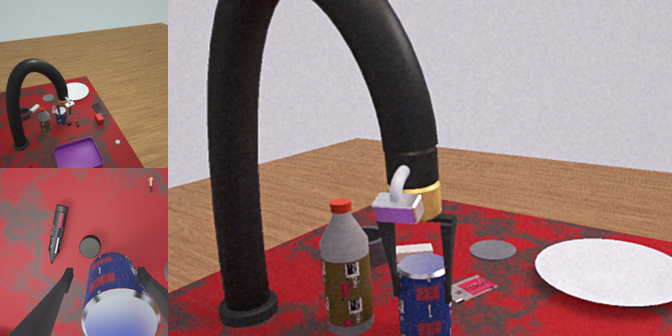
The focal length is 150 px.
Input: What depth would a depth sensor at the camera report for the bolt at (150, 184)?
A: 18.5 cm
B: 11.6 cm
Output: A
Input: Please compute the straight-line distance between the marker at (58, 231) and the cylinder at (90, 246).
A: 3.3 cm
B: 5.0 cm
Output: B
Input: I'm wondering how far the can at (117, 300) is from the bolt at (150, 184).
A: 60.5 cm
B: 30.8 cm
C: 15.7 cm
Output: C
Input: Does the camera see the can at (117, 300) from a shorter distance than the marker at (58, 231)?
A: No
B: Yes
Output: B
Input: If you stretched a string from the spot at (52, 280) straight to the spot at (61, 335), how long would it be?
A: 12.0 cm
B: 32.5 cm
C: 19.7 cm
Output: A
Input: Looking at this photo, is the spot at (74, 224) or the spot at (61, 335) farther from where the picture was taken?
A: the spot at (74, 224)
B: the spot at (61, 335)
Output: B
